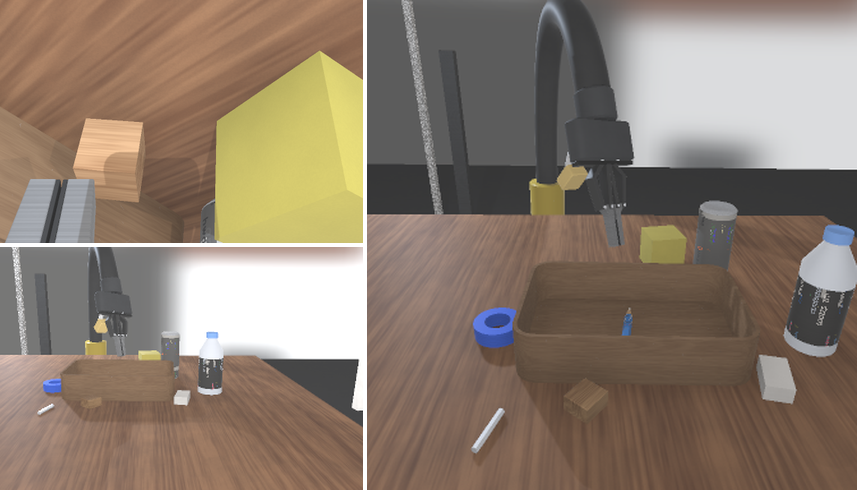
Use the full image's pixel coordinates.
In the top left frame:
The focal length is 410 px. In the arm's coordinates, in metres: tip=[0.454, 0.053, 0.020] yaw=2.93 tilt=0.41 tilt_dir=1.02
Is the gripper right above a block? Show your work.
Block: at (112, 158)
Where the gripper would land: (95, 73)
Error right in the picture ~ 0.009 m
Error up in the picture ~ -0.033 m
Picture right, in the arm's axes = (cos(yaw), sin(yaw)) = (cos(2.93), sin(2.93)) = (-0.978, 0.210)
Picture up, in the arm's axes = (-sin(yaw), cos(yaw)) = (-0.210, -0.978)
Move = error right * picture right + error up * picture up = 0.009 * (-0.978, 0.210) + (-0.033) * (-0.210, -0.978) = (-0.002, 0.034) m
Target = tip + move = (0.454, 0.053) + (-0.002, 0.034) = (0.452, 0.087) m
Distance to move = sqrt((-0.002)**2 + 0.034**2) = 0.034 m
Lined up (within 0.02 m)? 0.034 >= 0.02, so no
